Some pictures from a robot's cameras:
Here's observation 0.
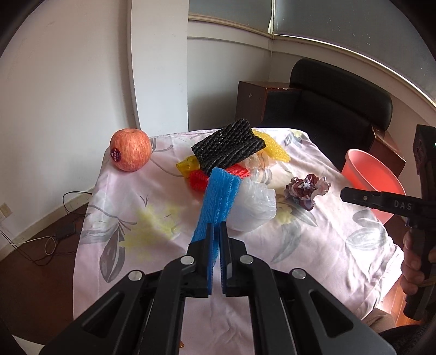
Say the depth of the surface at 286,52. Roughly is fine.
41 in
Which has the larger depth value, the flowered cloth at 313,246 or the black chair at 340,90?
the black chair
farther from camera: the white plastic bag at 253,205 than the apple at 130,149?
no
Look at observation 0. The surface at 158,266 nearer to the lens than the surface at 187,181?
yes
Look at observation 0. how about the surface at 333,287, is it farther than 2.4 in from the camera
yes
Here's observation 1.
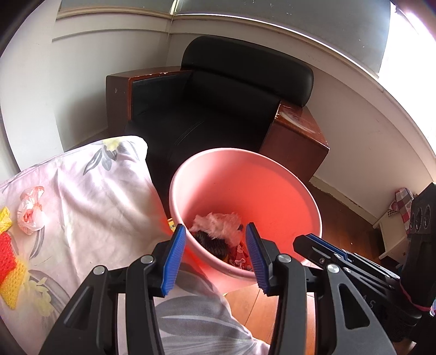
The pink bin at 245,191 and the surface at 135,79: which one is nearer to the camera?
the pink bin at 245,191
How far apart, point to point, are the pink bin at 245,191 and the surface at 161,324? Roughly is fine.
11 in
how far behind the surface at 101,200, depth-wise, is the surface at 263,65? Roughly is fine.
21 in
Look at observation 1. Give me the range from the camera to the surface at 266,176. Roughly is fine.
12 in
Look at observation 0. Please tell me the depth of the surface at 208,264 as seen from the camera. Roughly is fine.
3 in
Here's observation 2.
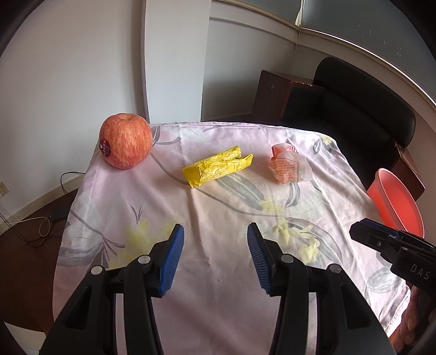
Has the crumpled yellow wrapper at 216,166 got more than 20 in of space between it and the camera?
no
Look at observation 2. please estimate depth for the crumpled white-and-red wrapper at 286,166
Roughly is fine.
8 in
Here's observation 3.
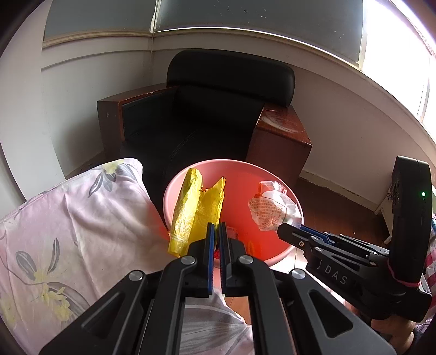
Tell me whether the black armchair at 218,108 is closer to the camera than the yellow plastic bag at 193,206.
no
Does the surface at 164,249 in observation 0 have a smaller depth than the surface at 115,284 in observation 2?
no
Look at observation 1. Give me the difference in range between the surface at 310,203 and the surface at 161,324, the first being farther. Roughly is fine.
5 in
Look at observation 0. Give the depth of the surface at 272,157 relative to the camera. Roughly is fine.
10 in
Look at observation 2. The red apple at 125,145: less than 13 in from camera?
yes
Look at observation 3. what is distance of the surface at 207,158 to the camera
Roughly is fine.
25 in
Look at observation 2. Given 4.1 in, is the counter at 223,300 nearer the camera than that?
no
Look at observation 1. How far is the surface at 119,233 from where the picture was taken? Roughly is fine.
7 in
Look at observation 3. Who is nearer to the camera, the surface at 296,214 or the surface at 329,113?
the surface at 296,214
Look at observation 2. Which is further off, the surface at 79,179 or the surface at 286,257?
the surface at 79,179
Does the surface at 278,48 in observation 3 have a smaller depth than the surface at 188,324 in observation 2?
no
